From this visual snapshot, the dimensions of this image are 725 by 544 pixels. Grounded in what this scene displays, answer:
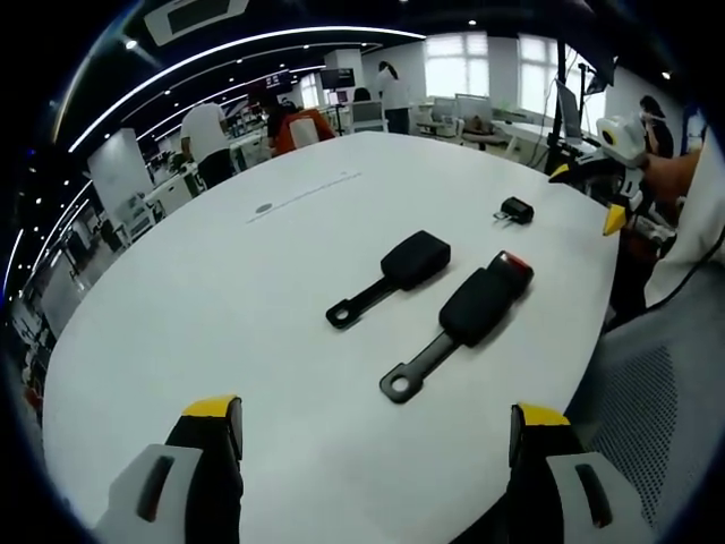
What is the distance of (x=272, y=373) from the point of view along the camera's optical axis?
0.20 meters

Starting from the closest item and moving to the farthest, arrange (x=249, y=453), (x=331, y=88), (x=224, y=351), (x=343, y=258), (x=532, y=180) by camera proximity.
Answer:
(x=249, y=453), (x=224, y=351), (x=343, y=258), (x=532, y=180), (x=331, y=88)

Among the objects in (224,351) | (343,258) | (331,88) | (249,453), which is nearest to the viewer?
(249,453)

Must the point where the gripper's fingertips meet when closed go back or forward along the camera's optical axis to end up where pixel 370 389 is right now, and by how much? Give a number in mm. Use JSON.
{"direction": "forward", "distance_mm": 72}

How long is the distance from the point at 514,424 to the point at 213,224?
0.60 meters

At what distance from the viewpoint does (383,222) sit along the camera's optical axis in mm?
353

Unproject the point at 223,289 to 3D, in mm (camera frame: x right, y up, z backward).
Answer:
(-209, 1, -288)

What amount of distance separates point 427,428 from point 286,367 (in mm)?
137

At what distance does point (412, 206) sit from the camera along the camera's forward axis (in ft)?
1.25

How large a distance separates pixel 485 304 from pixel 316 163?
0.64m

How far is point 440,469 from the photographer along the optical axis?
0.443ft

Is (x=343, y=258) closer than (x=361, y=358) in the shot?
No

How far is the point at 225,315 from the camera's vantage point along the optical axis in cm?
25.6

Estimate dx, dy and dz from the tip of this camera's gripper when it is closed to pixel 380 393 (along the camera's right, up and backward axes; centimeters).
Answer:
(0.2, -2.6, -6.8)

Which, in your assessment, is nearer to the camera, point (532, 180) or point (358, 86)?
point (532, 180)

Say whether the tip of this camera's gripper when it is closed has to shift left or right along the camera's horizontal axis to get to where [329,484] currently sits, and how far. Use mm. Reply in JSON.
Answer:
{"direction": "left", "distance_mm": 36}

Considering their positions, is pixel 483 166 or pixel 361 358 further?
pixel 483 166

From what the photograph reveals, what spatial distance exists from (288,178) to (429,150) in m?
0.43

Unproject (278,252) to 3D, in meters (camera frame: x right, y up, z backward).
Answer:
(-0.140, 0.056, -0.329)

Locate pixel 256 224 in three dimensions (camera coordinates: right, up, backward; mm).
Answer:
(-219, 123, -402)

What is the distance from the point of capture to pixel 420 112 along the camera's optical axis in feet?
10.24

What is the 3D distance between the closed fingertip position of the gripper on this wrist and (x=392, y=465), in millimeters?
76

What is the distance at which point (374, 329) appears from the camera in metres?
0.23

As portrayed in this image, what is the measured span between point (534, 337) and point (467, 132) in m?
2.92

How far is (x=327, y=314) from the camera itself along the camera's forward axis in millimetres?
239

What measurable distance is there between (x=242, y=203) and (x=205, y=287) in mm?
303

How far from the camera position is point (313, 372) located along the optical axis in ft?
0.66
